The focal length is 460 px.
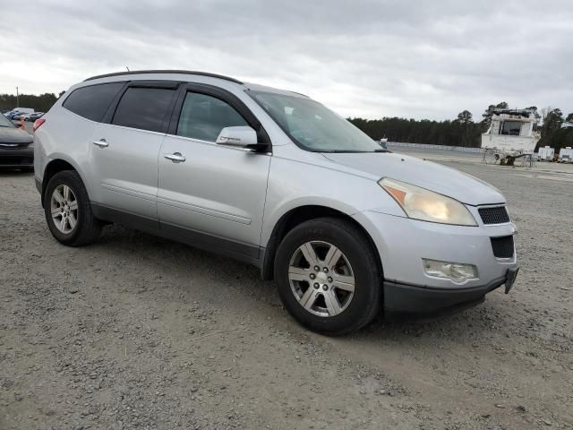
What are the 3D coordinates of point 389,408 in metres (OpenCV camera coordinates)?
(0.56, 1.04, 2.47)

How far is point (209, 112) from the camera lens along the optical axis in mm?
3898

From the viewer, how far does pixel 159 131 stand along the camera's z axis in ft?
13.5

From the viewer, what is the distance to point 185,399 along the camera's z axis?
242cm

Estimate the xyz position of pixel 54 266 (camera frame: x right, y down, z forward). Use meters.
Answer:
(-2.16, 0.48, 4.27)

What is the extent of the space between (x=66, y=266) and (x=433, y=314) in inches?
130

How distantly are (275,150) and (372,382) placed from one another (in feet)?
5.70

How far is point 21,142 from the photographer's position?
1004cm

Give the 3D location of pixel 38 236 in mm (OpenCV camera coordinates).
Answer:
(-2808, 248, 5188)

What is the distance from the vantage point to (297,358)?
2.91 m

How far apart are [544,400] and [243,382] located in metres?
1.72

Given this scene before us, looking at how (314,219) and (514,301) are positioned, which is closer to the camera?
(314,219)

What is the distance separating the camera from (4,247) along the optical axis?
471cm

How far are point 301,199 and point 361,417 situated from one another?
1451 mm

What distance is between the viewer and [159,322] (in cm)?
328

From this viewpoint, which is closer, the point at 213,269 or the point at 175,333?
the point at 175,333

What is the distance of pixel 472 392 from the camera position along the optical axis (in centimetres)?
267

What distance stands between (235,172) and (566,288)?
351 cm

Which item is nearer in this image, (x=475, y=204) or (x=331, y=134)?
(x=475, y=204)

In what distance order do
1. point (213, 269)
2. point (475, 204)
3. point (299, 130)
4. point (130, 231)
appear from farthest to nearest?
point (130, 231)
point (213, 269)
point (299, 130)
point (475, 204)

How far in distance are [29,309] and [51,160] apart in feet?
6.95

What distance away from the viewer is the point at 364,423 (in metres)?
2.32

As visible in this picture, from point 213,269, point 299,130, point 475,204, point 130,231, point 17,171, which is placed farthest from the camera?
point 17,171
